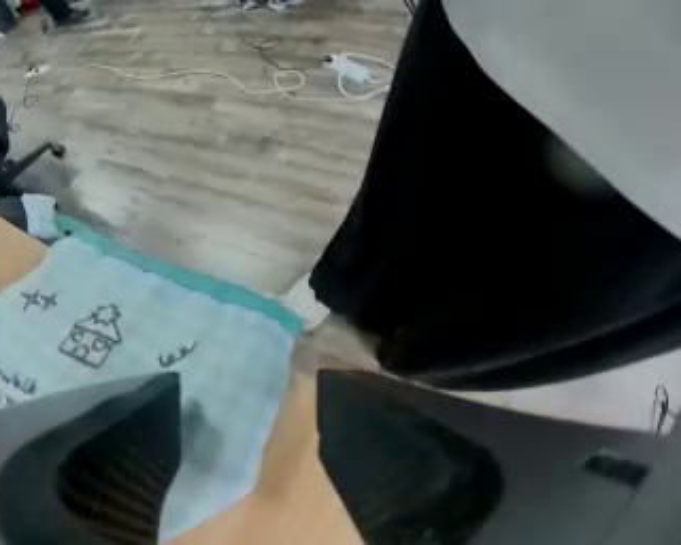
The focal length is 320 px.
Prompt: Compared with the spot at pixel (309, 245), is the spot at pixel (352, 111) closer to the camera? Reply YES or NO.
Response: NO.

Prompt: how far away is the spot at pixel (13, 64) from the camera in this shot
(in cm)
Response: 138 centimetres.

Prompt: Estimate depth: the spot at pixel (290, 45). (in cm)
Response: 139 centimetres.

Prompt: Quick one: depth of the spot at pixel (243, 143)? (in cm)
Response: 112 centimetres.

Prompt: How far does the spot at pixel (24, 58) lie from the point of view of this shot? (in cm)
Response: 141 centimetres.

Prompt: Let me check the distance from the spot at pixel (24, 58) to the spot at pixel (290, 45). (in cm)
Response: 241 centimetres.

